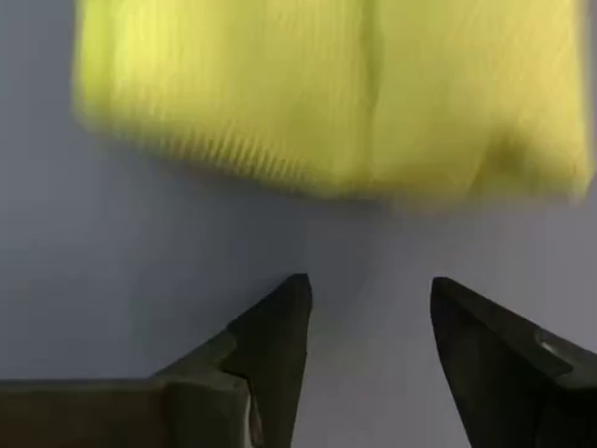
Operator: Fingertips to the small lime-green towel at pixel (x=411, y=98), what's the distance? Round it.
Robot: 5 cm.
